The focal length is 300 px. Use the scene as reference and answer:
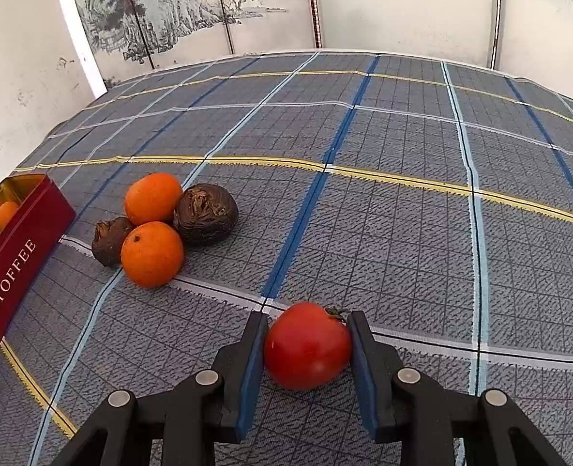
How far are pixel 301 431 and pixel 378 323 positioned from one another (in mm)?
57

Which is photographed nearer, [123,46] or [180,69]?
[180,69]

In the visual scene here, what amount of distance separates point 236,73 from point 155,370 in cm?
42.5

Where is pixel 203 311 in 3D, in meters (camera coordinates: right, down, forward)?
(-0.042, 0.039, 0.141)

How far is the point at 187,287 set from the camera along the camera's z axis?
15.3 cm

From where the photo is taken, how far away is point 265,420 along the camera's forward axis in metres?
0.101

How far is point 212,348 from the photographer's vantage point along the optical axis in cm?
12.7

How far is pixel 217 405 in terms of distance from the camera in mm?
69

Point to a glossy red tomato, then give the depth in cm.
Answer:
[307,345], 9.5 cm

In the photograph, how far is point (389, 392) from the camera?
0.068 meters

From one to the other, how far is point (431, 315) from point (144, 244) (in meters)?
0.145

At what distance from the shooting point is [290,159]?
21.6 centimetres

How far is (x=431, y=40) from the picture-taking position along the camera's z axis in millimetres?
591

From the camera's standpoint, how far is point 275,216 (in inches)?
7.00

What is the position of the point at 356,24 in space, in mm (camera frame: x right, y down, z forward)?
(178, -568, 646)

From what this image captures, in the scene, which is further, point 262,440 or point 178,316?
point 178,316

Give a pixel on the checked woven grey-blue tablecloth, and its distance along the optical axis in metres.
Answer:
(405, 230), 0.155 metres

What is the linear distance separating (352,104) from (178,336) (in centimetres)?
25.2
